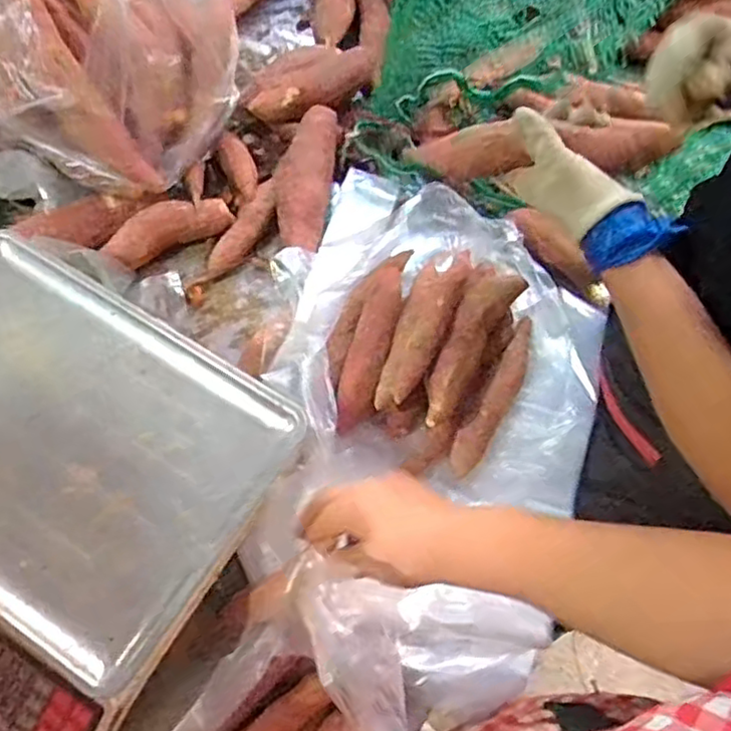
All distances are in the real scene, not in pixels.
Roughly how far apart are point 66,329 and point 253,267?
8.72 inches

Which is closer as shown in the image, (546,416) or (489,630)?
(489,630)

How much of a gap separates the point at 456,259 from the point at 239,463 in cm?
30.7

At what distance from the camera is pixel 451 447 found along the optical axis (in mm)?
641

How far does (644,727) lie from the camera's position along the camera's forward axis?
0.817 ft

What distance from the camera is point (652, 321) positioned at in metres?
0.487

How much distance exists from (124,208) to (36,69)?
5.87 inches

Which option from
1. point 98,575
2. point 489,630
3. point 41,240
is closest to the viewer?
point 98,575

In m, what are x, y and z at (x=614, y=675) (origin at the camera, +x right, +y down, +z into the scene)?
(0.201, 0.251, 0.563)

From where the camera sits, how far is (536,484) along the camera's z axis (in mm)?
625

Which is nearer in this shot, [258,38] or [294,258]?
[294,258]

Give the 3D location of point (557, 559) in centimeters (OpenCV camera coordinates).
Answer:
(12.3, 12.5, 44.5)

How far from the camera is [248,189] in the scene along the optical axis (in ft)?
2.462

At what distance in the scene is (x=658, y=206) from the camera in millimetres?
835

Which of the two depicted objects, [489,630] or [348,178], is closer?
[489,630]

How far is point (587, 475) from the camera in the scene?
2.262 feet

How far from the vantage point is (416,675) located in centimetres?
57.9

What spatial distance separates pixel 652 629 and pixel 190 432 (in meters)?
0.354

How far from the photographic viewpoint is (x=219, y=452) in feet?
1.775

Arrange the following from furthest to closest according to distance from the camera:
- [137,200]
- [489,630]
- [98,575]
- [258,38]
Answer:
[258,38]
[137,200]
[489,630]
[98,575]

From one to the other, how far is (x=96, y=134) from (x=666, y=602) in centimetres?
62.1

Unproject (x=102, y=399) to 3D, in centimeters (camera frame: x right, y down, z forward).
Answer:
(-21.2, 2.7, 56.2)

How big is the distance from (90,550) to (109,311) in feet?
0.655
